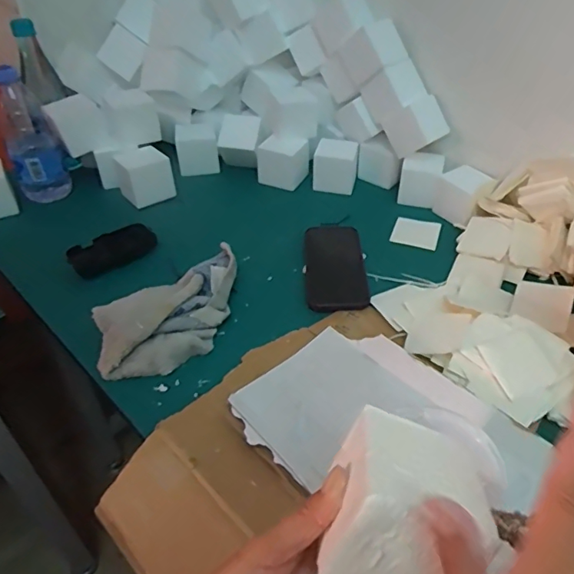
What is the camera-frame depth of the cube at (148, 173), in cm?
79.6
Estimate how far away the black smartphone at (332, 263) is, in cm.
68.2
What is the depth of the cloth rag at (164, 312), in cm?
58.2
